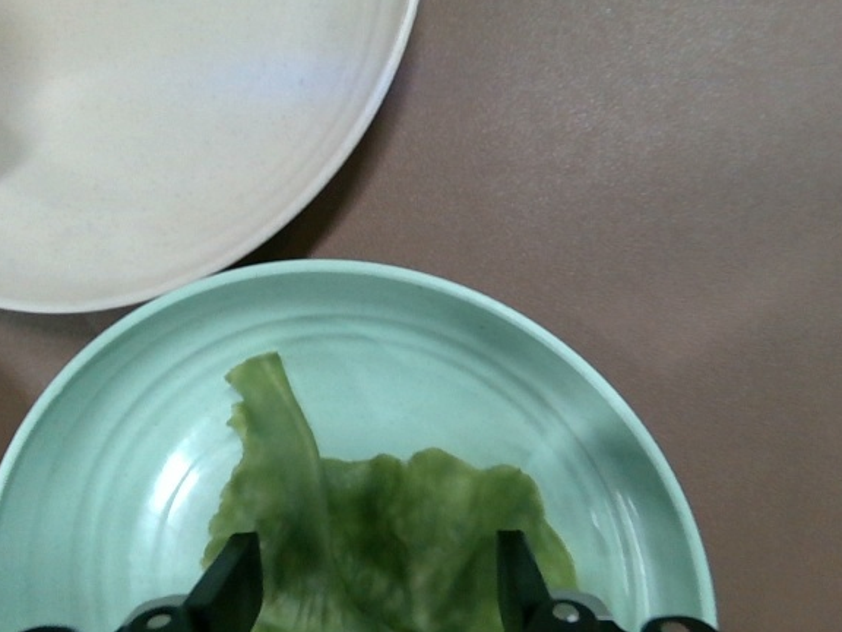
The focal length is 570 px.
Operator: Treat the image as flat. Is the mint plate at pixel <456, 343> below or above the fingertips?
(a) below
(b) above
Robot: b
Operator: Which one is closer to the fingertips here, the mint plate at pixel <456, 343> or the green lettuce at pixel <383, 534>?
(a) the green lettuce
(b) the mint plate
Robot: a
